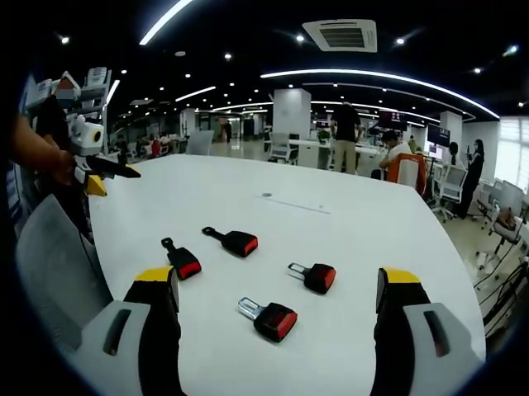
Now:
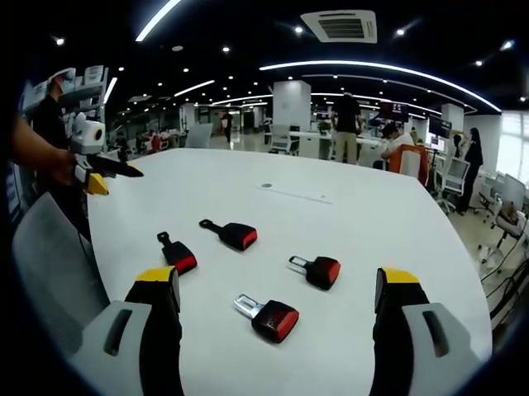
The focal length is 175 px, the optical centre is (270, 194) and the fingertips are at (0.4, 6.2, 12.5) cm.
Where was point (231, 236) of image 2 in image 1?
[233, 243]
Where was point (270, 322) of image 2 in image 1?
[271, 322]
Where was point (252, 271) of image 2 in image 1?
[253, 276]
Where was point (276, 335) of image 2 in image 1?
[276, 334]
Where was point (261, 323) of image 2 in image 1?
[262, 324]
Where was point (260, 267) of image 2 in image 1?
[261, 273]
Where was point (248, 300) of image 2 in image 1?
[250, 303]
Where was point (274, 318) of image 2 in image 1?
[274, 319]
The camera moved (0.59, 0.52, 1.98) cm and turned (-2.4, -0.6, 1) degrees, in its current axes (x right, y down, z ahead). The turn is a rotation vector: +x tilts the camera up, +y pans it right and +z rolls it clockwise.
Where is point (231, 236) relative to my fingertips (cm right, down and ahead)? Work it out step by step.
Match in image 1: (233, 243)
Lens distortion: small
Corrected for the turn = (233, 243) rotated by (2.4, 0.6, -1) degrees = (236, 236)
Disparity in x = 236 - 231 = 5 px, too small to triangulate
Estimated depth ≈ 33.6 cm
Right of the camera ≈ -7.6 cm
Down from the camera ≈ 8.4 cm
Offset = (right, down, depth) - fingertips = (-7.6, 8.4, 33.6) - (0.4, 6.2, 12.5) = (-8.0, 2.2, 21.1) cm
Between the fingers? no
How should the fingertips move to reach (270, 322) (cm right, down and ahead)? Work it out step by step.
Match in image 1: (271, 322)
Lens distortion: too large to triangulate
Estimated depth ≈ 16.7 cm
Right of the camera ≈ 0.1 cm
Down from the camera ≈ 15.2 cm
Offset = (right, down, depth) - fingertips = (0.1, 15.2, 16.7) - (0.4, 6.2, 12.5) = (-0.3, 9.0, 4.2) cm
Between the fingers? no
